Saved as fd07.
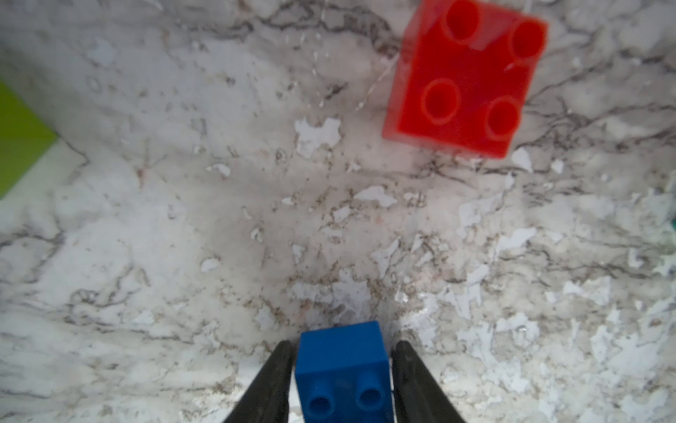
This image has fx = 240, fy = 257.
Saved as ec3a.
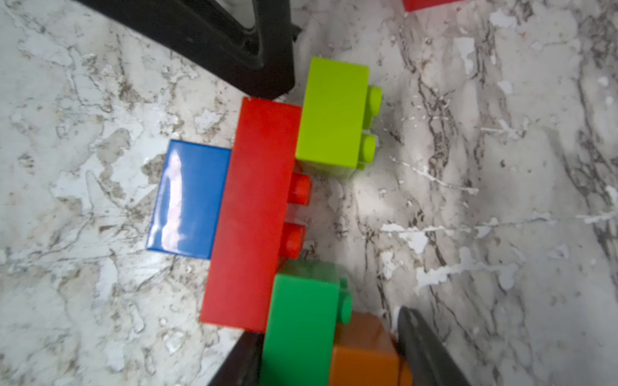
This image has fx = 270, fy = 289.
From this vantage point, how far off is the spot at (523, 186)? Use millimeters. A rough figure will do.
110 mm
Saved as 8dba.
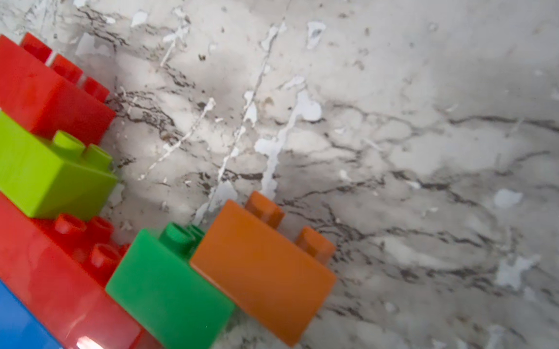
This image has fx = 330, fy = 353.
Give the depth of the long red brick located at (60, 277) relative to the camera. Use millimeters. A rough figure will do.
79 mm
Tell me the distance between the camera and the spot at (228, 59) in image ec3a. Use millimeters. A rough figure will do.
86 mm
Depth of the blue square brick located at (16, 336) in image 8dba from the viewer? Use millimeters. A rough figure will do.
78 mm
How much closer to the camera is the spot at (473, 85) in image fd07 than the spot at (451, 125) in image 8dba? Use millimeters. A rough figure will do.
53 mm
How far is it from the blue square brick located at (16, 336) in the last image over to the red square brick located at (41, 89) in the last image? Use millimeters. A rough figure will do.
69 mm
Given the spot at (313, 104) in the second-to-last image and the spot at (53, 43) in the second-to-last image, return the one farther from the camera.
the spot at (53, 43) in the second-to-last image
